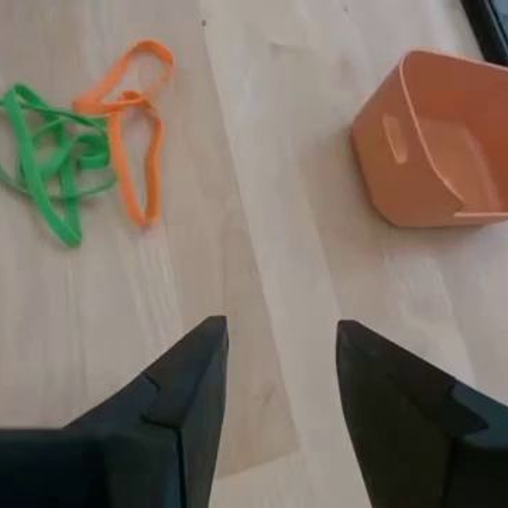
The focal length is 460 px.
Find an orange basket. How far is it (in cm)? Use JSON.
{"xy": [467, 161], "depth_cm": 35.8}
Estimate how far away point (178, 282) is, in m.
0.222
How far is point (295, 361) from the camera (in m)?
0.236
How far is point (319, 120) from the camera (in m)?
0.303
